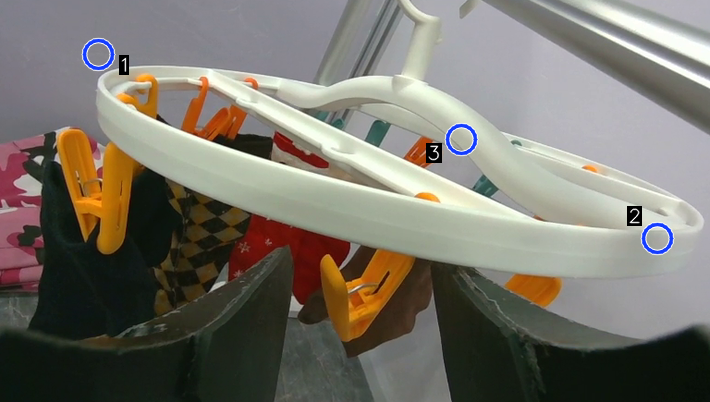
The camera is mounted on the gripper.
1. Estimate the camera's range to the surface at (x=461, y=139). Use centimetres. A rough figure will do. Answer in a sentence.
The distance between the camera and the surface at (x=461, y=139) comes out to 20 cm.
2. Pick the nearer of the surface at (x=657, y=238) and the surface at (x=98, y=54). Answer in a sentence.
Of the two, the surface at (x=657, y=238) and the surface at (x=98, y=54), the one nearest the camera is the surface at (x=657, y=238).
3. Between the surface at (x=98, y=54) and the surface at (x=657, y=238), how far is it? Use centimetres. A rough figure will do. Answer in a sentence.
Taking depth into account, the surface at (x=657, y=238) and the surface at (x=98, y=54) are 75 cm apart.
